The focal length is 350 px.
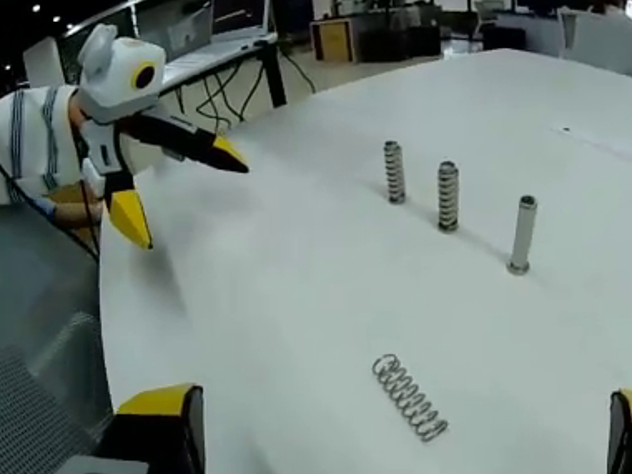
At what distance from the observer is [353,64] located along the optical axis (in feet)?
15.231

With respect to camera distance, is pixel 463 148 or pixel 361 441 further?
pixel 463 148

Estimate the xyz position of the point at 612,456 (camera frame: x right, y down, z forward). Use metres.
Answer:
(0.077, 0.063, 0.056)

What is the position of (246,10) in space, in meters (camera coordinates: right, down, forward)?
(-0.155, -0.420, 0.562)

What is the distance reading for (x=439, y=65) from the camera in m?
0.769

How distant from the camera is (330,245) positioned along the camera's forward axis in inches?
11.45

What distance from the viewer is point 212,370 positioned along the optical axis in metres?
0.217

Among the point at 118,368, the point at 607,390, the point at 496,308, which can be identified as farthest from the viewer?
the point at 118,368

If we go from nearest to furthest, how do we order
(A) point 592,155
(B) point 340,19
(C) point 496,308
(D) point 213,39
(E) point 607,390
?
(E) point 607,390, (C) point 496,308, (A) point 592,155, (D) point 213,39, (B) point 340,19

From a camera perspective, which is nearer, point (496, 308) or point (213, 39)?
point (496, 308)

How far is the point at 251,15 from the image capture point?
55.0 centimetres

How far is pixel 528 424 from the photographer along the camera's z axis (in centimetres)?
13.6

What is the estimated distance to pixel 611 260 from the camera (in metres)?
0.196

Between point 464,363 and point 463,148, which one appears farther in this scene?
point 463,148

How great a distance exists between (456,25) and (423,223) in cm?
553.9

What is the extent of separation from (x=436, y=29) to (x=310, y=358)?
530.8 centimetres

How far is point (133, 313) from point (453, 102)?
0.540 meters

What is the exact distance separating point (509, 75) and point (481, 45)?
449.5 cm

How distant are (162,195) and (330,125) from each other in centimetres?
27.1

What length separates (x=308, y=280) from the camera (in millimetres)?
264

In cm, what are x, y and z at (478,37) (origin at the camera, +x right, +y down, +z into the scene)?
(218.3, -296.1, 413.9)

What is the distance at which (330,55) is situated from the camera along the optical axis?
4.899m

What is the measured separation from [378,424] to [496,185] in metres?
0.252
